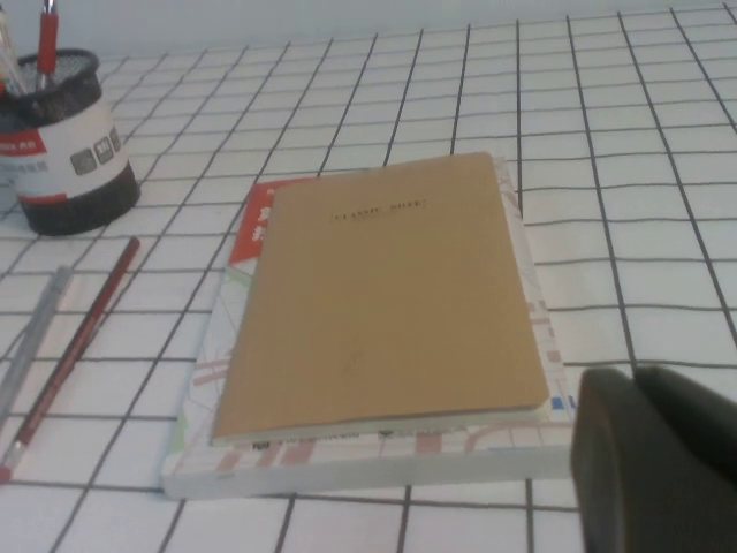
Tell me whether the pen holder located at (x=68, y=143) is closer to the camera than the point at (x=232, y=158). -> yes
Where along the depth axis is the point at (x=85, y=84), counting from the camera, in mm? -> Estimated at 477 millimeters.
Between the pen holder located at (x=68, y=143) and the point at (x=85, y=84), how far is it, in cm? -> It comes to 4.2 centimeters.
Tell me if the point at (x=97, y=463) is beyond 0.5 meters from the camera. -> no
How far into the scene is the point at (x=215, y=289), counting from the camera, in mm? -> Maybe 429 millimeters.
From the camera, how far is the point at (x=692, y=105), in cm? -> The camera is 52.7 centimeters from the point at (x=692, y=105).
